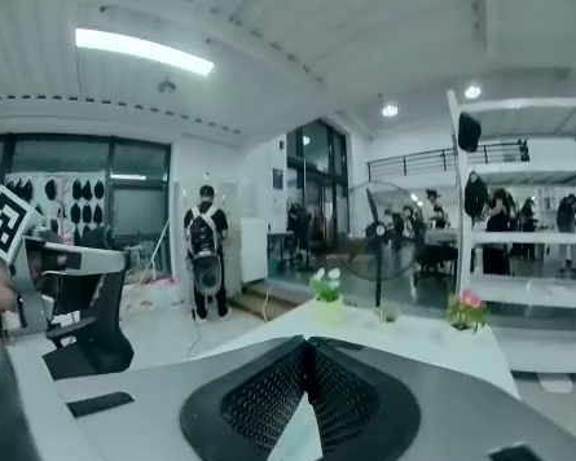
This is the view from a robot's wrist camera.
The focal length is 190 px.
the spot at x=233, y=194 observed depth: 299.5 centimetres
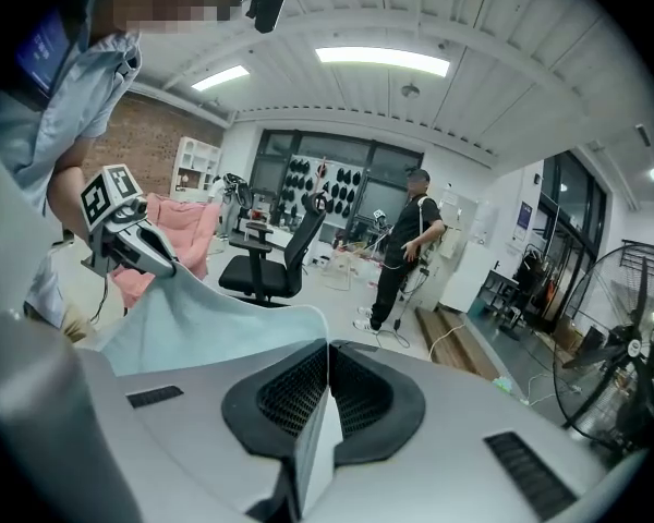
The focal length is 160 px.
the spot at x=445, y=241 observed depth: 196.8 centimetres
